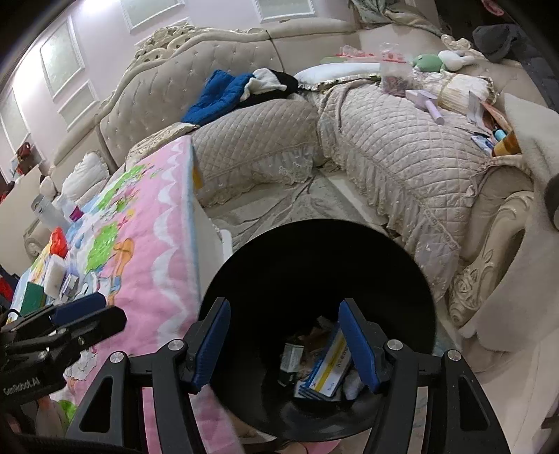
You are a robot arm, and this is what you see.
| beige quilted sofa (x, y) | <384, 146> |
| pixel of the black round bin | <314, 251> |
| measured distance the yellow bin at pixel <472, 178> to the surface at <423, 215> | yellow bin not found |
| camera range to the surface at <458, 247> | 15.1 in |
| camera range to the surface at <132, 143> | 47.2 in |
